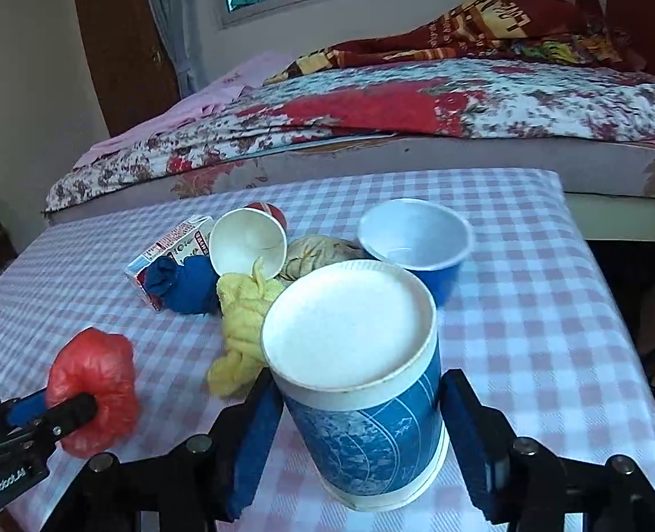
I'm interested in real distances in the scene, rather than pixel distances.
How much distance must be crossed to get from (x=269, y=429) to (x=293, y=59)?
171.2cm

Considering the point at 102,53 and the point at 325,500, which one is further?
the point at 102,53

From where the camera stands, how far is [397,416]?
90mm

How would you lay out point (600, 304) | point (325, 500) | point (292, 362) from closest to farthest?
point (292, 362) → point (325, 500) → point (600, 304)

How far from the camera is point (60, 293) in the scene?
430 mm

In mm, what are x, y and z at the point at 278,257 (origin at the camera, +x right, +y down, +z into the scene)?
(-41, -8, 296)

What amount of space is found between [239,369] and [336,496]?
10.5 centimetres

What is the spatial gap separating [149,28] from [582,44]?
2.315 m

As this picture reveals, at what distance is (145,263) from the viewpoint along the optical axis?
0.324 meters

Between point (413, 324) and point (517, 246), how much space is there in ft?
0.773

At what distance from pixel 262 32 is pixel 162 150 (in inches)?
59.47

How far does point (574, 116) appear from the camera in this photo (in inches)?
15.74

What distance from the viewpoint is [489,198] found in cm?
35.4

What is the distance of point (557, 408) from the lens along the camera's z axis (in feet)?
0.513

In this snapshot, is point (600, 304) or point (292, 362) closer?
point (292, 362)

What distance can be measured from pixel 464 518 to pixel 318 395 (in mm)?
117

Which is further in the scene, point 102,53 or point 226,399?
point 102,53

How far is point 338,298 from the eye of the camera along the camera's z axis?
0.109 meters

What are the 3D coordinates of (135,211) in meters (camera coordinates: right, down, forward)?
(-0.370, -0.106, 0.597)

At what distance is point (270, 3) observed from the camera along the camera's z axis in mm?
1580

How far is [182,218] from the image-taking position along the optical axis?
50.7 cm

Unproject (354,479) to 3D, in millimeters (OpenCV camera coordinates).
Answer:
(8, 75, 107)

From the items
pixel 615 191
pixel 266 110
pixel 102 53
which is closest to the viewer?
pixel 615 191
